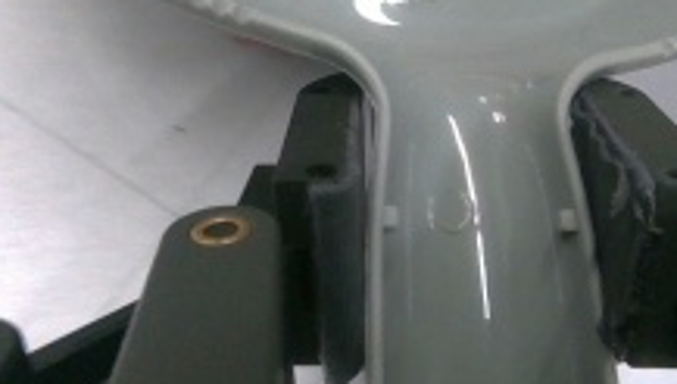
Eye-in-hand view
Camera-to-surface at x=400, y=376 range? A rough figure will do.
8 cm from the camera.
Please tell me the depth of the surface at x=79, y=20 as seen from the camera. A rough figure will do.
Roughly 15 cm from the viewpoint.
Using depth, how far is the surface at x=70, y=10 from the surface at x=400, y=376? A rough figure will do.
Straight line: 11 cm.
